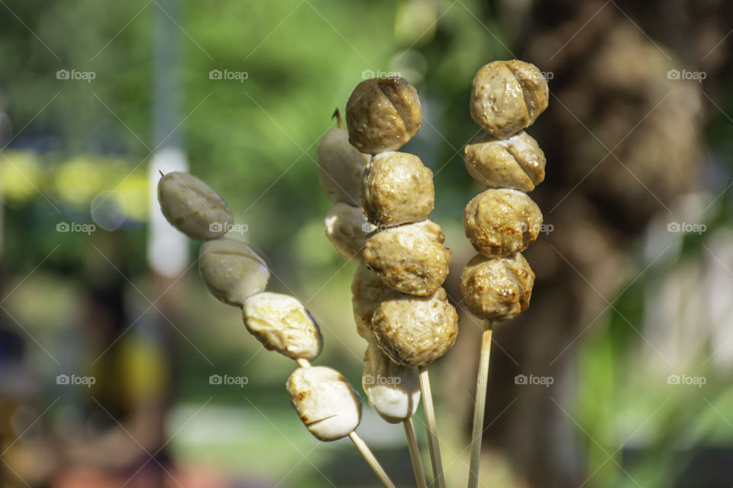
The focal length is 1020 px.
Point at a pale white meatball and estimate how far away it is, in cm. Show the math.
Pixel: (389, 386)
Opposite edges: (367, 347), (408, 418)
Size in the image = sqrt((408 - 367)**2 + (418 - 347)**2) = 82 px
Physical size ~ 3.0 cm
Distance = focal length * physical size / size in the image = 1020 * 3.0 / 82 = 37.3 cm
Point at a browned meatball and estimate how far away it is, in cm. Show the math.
Pixel: (409, 257)
Opposite edges: (364, 249), (450, 264)
Size in the image = sqrt((450 - 364)**2 + (264 - 249)**2) = 87 px
Physical size ~ 3.1 cm
Distance = focal length * physical size / size in the image = 1020 * 3.1 / 87 = 36.3 cm
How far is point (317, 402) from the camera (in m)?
0.371
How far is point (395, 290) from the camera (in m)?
0.366
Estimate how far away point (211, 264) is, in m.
0.380
